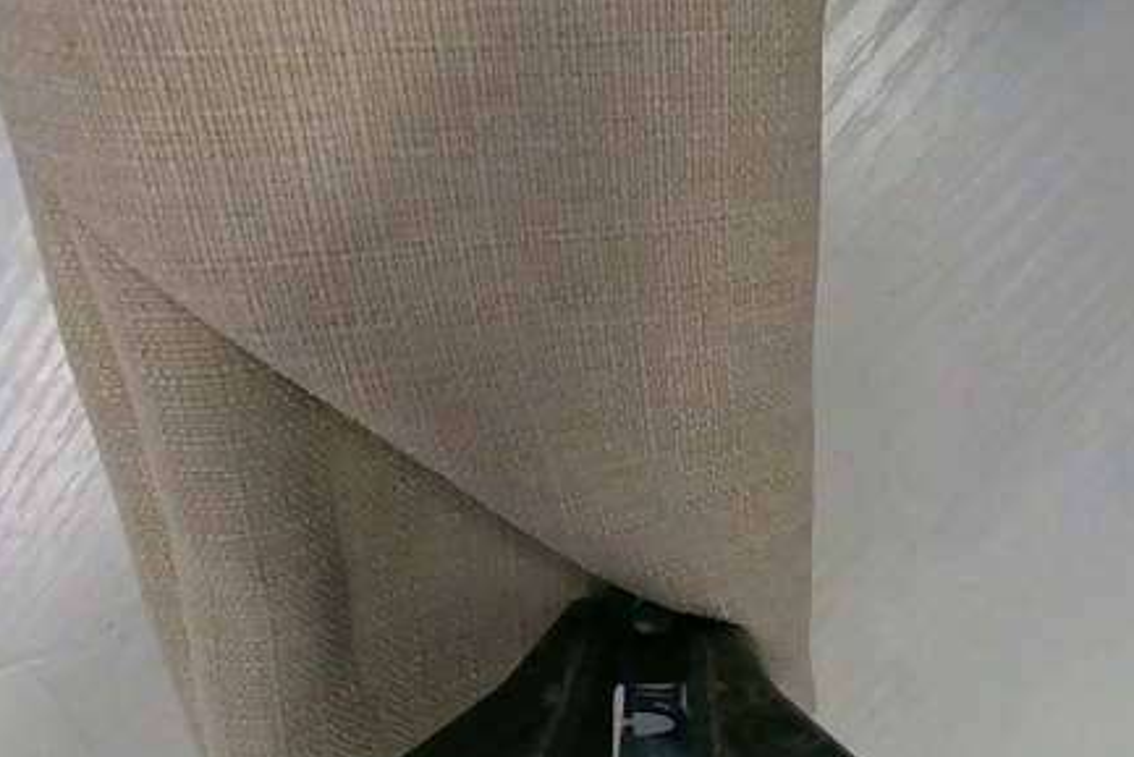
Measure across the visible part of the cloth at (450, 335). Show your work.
Actual size ≈ 9.1 cm
Edges: (64, 335), (810, 335)
Size in the image = 810 - 64 = 746 px
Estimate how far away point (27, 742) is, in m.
0.151
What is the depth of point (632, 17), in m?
0.102
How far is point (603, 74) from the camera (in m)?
0.104
